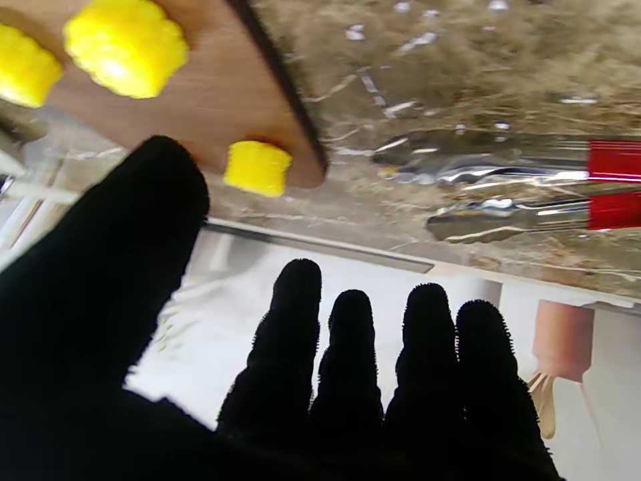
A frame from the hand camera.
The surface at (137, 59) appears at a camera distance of 7 in.
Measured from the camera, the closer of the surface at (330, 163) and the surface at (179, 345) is the surface at (330, 163).
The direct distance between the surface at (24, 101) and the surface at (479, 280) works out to 22 in.
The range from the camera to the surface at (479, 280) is 22 in.
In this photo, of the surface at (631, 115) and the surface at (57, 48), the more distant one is the surface at (57, 48).
